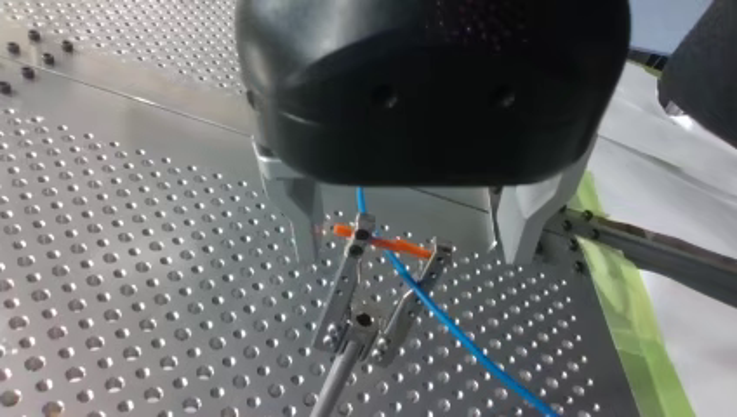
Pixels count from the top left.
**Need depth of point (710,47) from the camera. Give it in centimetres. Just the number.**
94.8

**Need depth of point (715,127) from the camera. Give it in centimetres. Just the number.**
93.6

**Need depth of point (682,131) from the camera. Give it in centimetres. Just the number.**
90.6

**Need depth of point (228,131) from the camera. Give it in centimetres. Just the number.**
46.8

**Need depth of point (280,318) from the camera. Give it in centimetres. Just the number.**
33.8

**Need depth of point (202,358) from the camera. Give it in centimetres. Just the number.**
29.7

